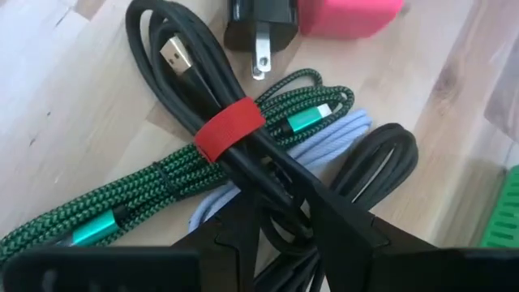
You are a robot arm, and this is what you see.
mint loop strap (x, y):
not in the image
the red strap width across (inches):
0.5
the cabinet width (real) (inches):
not in view
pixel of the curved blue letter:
curved blue letter not visible
